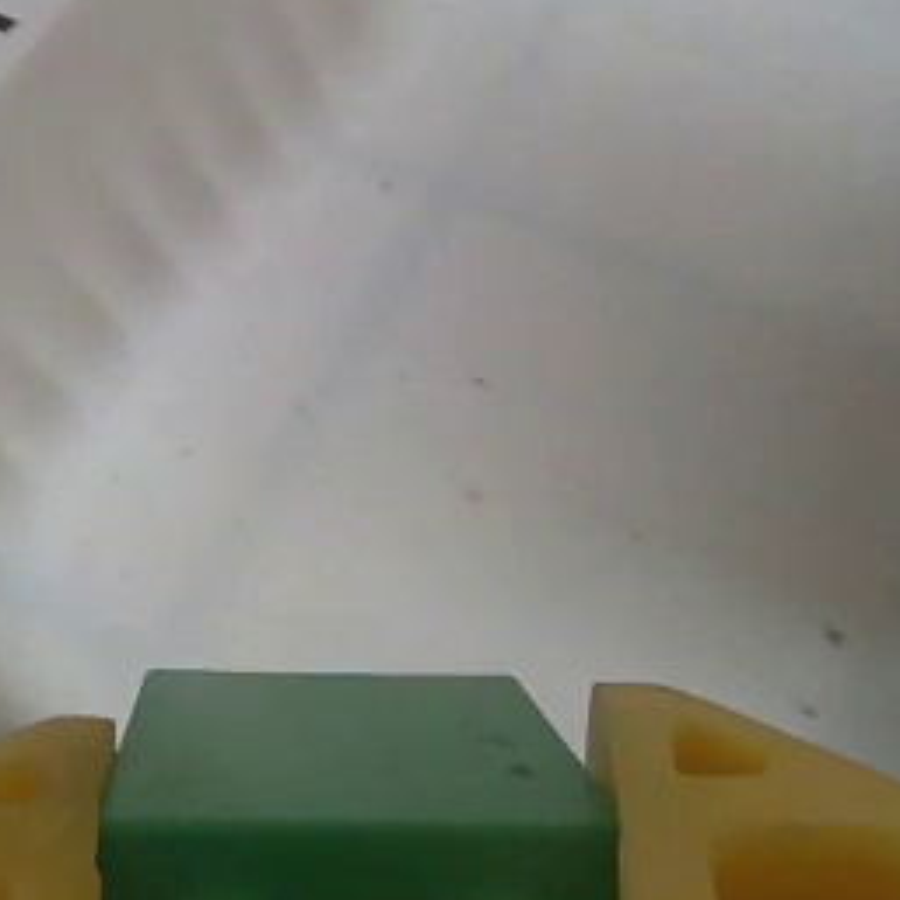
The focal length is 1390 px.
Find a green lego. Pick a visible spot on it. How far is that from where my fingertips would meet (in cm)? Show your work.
Where the fingertips would meet: pixel (344, 791), depth ≈ 9.3 cm
Green lego: pixel (358, 831), depth ≈ 5.6 cm
Forward = object depth - fingertip depth = 5.6 - 9.3 = -3.7 cm
Right of the fingertips ≈ 0.0 cm
Down from the fingertips ≈ -1.2 cm
Straight-line distance = √(forward² + right² + down²) = √((-3.7)² + 0.0² + (-1.2)²) = 3.9 cm
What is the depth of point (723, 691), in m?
0.203
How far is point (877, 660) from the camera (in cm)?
19.8
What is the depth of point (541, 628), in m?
0.214
